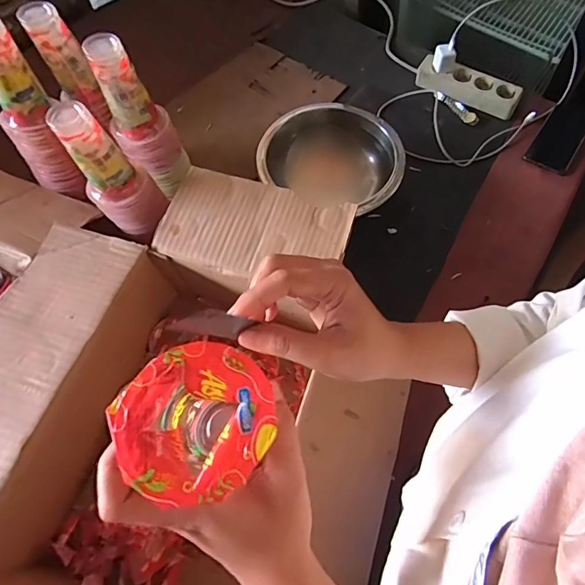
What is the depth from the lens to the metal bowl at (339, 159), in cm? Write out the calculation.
Opposite edges: (264, 132), (403, 179)
Actual size parallel to the image plane: about 23.4 cm
Size in the image = sqrt((403 - 264)^2 + (179 - 132)^2) = 147 px
Focal length: about 440 px
Depth = focal length * actual size / size in the image = 440 * 23.4 / 147 = 70.0 cm
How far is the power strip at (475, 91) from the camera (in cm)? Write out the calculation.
Opposite edges: (417, 68), (517, 106)
Actual size parallel to the image plane: about 20.5 cm
Size in the image = sqrt((517 - 417)^2 + (106 - 68)^2) = 107 px
Depth = focal length * actual size / size in the image = 440 * 20.5 / 107 = 84.3 cm
